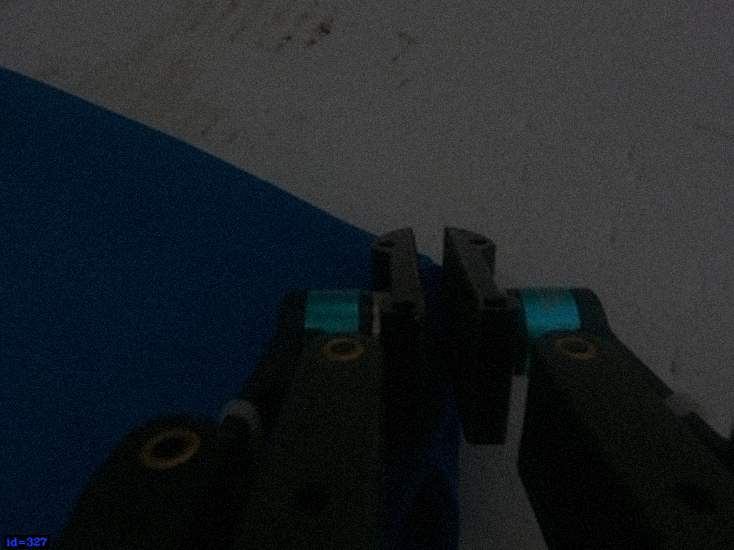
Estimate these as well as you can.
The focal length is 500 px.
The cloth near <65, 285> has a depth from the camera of 0.127 m.
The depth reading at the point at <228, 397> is 0.103 m.
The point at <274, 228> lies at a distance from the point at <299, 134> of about 0.045 m.
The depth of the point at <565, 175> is 0.130 m.
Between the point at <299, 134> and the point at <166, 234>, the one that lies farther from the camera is the point at <299, 134>.
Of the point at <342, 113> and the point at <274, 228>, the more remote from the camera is the point at <342, 113>.
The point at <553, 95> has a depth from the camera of 0.145 m.
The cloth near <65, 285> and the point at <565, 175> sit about 0.132 m from each other.
